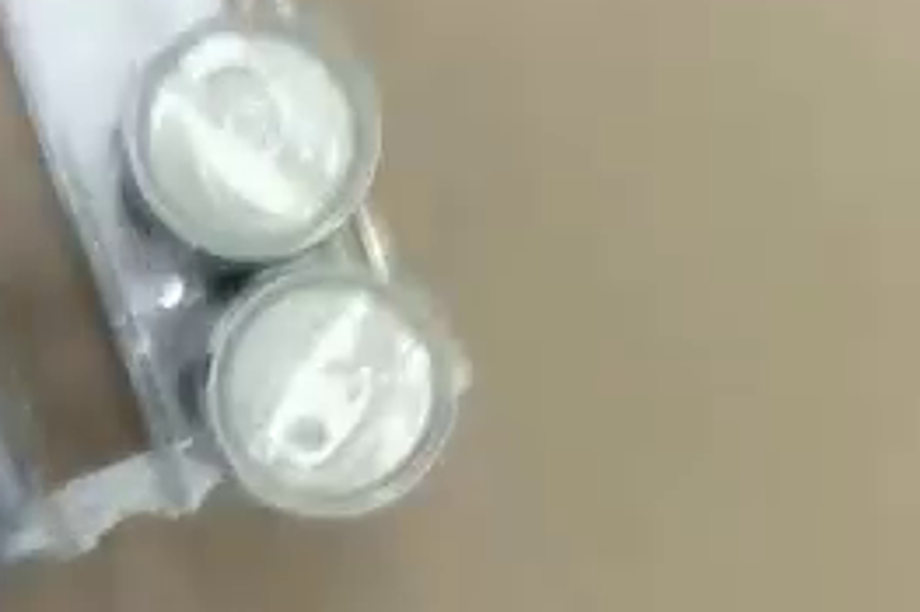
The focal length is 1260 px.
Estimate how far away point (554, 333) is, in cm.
43.1
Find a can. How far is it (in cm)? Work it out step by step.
Location: (253, 131)
Edges: (137, 100), (370, 187)
Span in pixels = sqrt((370 - 137)^2 + (187 - 100)^2) = 249 px
Actual span ≈ 5.3 cm
Depth = focal length * actual span / span in pixels = 1260 * 5.3 / 249 = 26.8 cm
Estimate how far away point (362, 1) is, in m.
0.41
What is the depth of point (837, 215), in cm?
45.1
